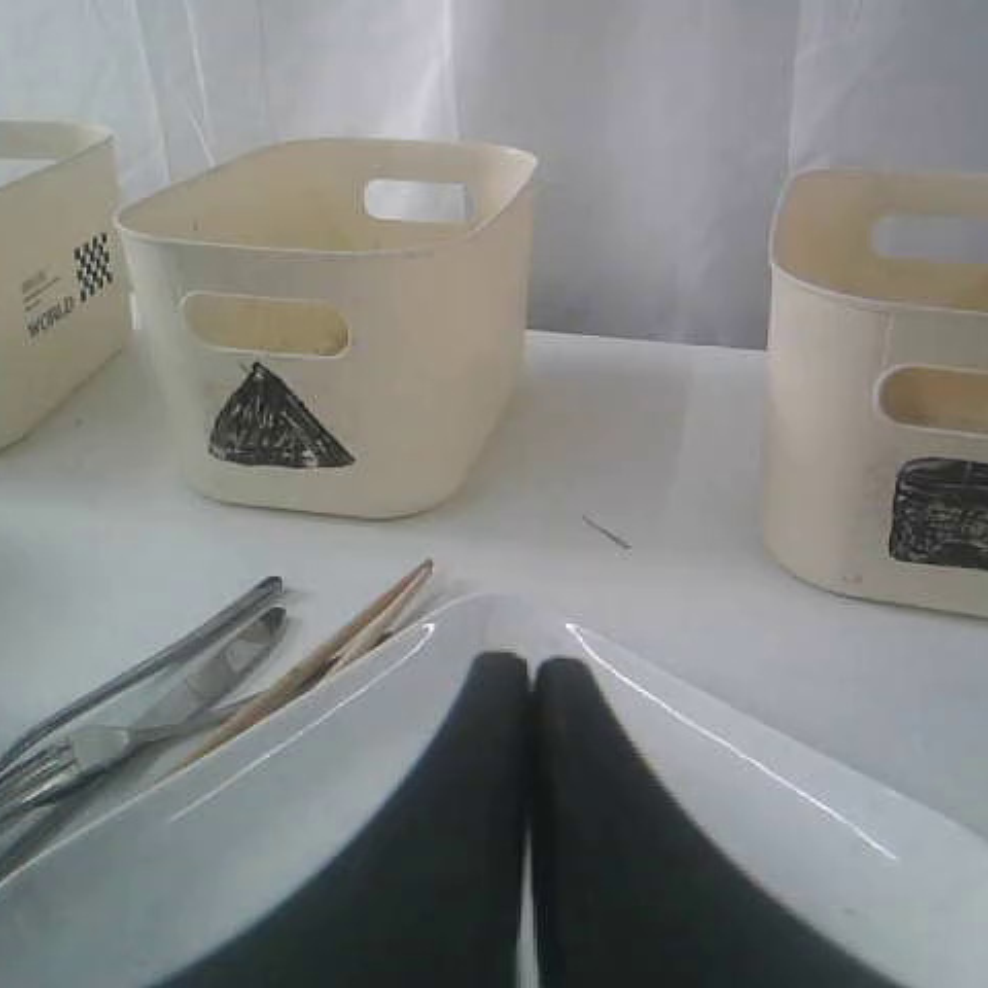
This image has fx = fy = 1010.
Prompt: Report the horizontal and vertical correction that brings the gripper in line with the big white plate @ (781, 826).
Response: Correction is 86 millimetres to the right and 159 millimetres down.

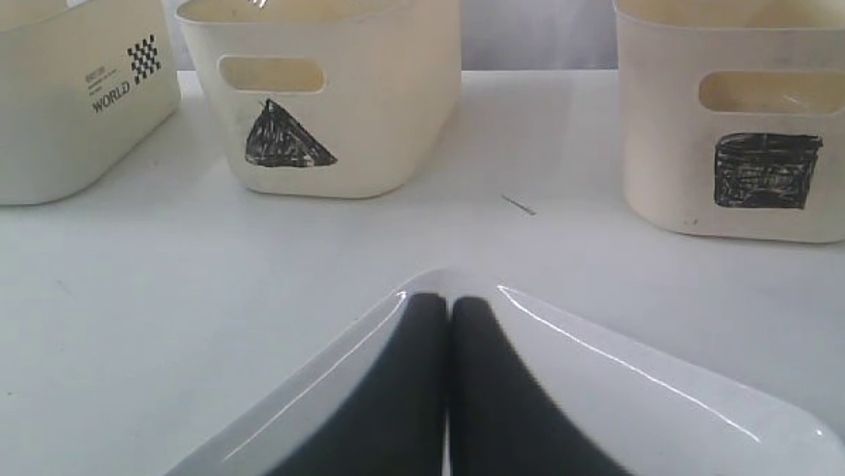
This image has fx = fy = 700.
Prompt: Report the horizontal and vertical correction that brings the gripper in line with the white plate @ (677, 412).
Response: Correction is 114 millimetres to the right and 166 millimetres down.

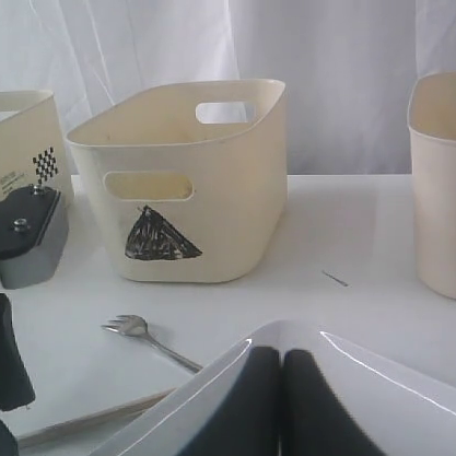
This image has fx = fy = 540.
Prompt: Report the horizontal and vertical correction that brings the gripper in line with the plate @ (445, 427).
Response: Correction is 107 millimetres to the right and 158 millimetres down.

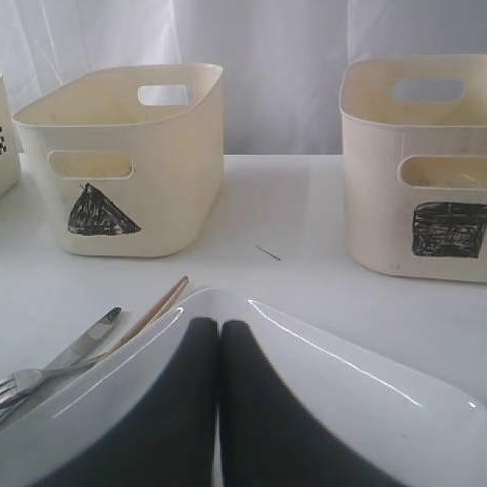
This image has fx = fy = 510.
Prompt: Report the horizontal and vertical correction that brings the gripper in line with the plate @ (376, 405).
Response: Correction is 104 millimetres to the right and 154 millimetres down.

